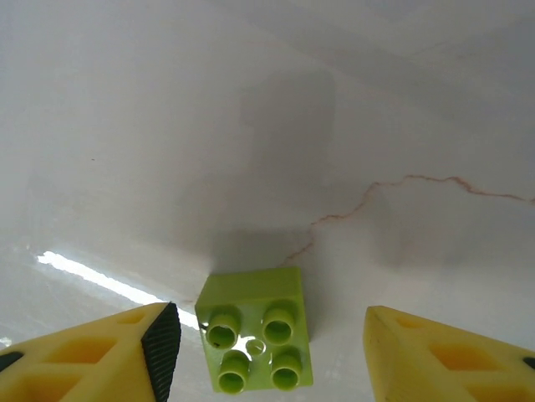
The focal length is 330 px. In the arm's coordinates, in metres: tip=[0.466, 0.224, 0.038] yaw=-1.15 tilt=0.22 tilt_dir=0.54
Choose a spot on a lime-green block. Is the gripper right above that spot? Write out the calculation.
Lime-green block: pixel (252, 318)
Spot straight below the gripper: (270, 318)
Error right in the picture: about -0.005 m
Error up in the picture: about -0.002 m
Picture right, in the arm's axes = (cos(yaw), sin(yaw)) = (cos(-1.15), sin(-1.15)) = (0.408, -0.913)
Picture up, in the arm's axes = (-sin(yaw), cos(yaw)) = (0.913, 0.408)
Move = error right * picture right + error up * picture up = -0.005 * (0.408, -0.913) + (-0.002) * (0.913, 0.408) = (-0.004, 0.004) m
Goal = tip + move = (0.466, 0.224) + (-0.004, 0.004) = (0.462, 0.228) m
Length of the move = sqrt((-0.004)^2 + 0.004^2) = 0.006 m
Lined up (within 0.02 m)? 0.006 < 0.02, so yes
